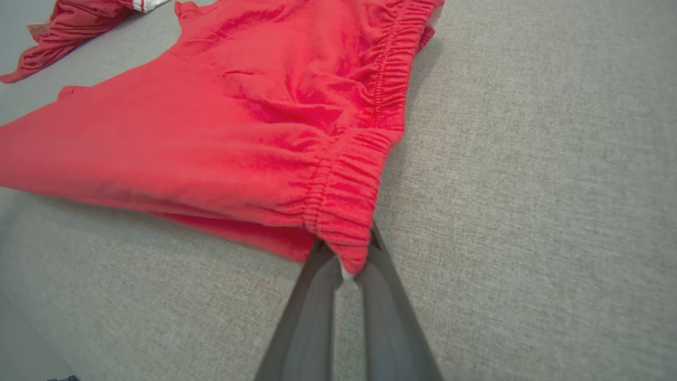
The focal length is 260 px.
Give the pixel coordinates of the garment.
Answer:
(237, 122)

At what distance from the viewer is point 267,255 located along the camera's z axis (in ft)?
0.417

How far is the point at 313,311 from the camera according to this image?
6.2 cm

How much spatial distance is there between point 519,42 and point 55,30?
53.5 centimetres

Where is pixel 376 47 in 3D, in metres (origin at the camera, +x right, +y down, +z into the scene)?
(0.020, -0.077, 0.141)

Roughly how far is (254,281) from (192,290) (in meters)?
0.036

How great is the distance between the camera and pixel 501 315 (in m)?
0.097

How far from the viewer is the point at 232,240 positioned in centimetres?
13.5

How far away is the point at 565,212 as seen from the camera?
10.8 centimetres

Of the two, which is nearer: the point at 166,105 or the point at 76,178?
the point at 76,178

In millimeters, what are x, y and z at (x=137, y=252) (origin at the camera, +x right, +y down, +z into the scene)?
(-118, 37, 149)

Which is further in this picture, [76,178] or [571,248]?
[76,178]

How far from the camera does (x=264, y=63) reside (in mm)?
174

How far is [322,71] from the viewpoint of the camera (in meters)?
0.149

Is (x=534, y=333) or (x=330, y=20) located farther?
(x=330, y=20)

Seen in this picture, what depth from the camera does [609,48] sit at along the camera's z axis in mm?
149

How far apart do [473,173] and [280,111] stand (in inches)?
4.11

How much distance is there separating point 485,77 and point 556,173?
0.070 meters
